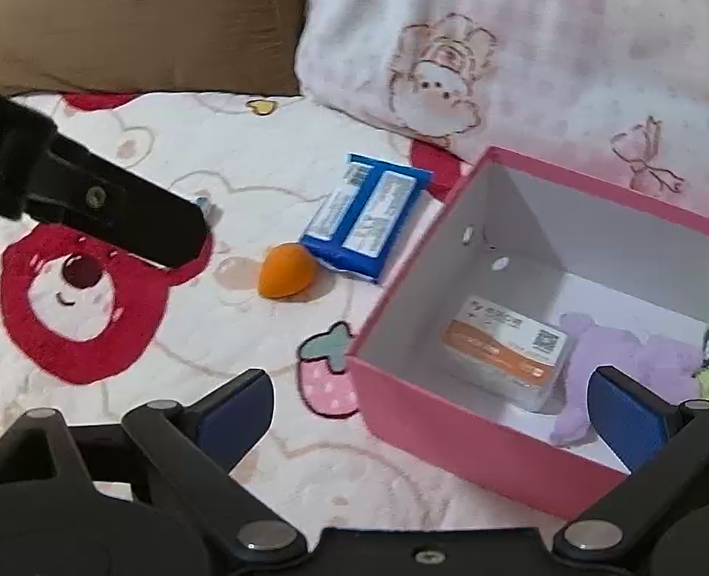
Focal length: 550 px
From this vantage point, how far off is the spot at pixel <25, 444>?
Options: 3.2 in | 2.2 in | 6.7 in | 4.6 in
3.2 in
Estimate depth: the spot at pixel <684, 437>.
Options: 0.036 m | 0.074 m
0.074 m
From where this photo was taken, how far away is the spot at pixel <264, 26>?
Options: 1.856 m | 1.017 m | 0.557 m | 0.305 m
0.557 m
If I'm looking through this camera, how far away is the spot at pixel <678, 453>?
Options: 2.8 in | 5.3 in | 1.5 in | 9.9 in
2.8 in
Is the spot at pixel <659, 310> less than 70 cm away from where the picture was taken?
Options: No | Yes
Yes
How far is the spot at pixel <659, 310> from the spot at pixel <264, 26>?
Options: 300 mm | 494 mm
494 mm
